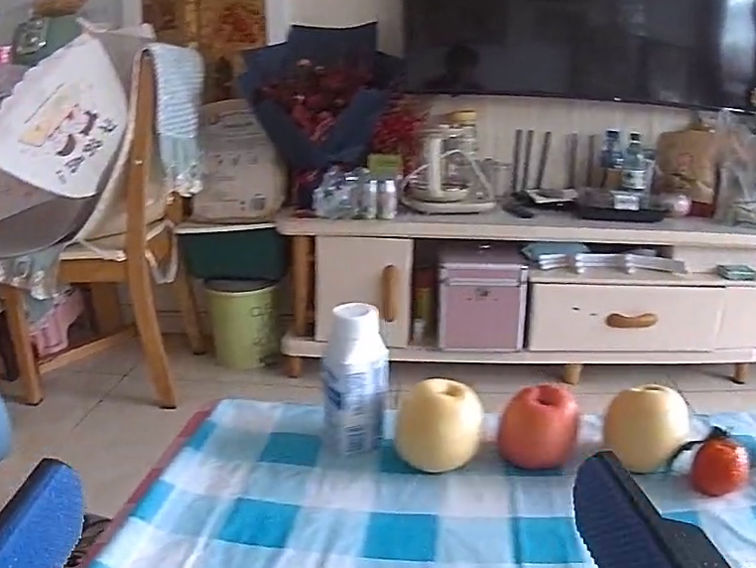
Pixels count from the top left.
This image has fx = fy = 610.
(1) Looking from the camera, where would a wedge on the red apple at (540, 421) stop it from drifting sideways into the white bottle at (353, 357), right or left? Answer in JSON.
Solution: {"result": "left"}
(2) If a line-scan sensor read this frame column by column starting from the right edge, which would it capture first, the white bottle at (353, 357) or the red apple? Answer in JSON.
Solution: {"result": "the red apple"}
